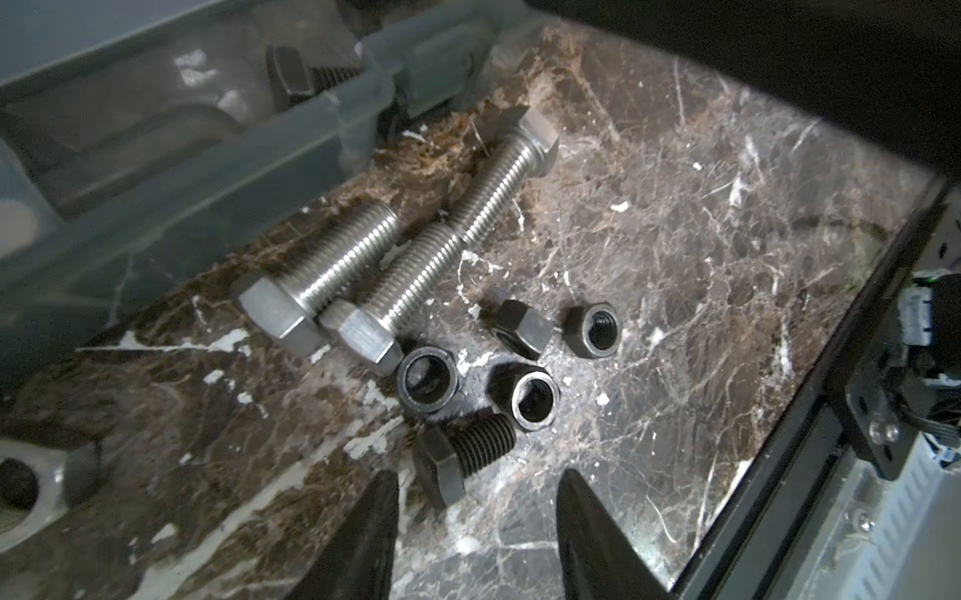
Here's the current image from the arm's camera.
1. As seen in the picture, which way should the gripper move horizontally to close the gap between itself and the black nut near (592, 323)?
a. right b. left
a
2. Relative to where the black nut near (592, 323) is in the frame, is the black screw near (452, 457) up or down?
a. down b. up
a
